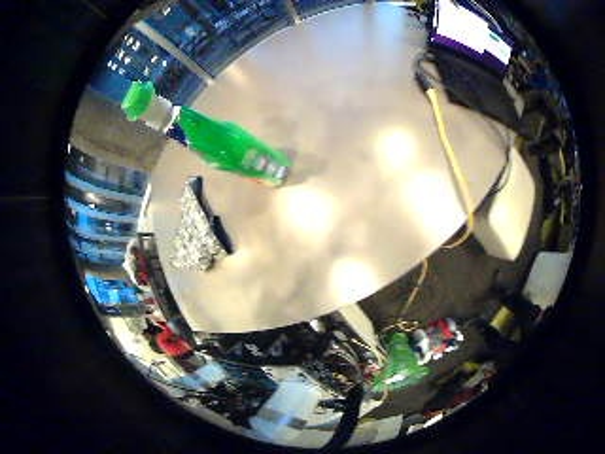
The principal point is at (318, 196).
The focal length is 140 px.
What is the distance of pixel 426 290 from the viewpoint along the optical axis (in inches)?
27.46

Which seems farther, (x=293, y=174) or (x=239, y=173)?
(x=293, y=174)

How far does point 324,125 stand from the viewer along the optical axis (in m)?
0.284

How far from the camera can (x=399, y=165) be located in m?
0.235

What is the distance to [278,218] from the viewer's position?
0.889 ft

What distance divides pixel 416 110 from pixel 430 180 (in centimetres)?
15.4

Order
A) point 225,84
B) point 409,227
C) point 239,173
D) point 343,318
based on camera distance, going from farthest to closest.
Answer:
point 343,318, point 225,84, point 409,227, point 239,173

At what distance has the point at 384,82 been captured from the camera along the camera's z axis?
27.1 cm

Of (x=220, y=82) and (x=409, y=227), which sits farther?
(x=220, y=82)

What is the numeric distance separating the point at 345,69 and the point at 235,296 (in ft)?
2.144

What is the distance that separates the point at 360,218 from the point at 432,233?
13.2 cm

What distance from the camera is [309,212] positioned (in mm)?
259

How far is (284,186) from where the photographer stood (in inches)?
11.03

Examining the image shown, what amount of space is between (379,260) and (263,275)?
233mm

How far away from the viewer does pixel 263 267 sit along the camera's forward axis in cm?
26.2

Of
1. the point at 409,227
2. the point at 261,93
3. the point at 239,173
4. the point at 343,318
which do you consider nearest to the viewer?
the point at 239,173

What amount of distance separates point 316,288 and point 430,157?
32.2cm

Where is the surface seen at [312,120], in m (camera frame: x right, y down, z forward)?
(-0.022, -0.151, 0.293)

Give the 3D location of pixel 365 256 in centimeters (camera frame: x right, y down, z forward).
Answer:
(7.3, 11.4, 22.3)

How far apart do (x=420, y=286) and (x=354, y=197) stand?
1.004 metres

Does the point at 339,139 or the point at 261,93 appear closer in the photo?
the point at 339,139

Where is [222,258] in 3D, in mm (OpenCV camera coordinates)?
(-257, 176, 291)

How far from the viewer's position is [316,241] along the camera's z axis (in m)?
0.246
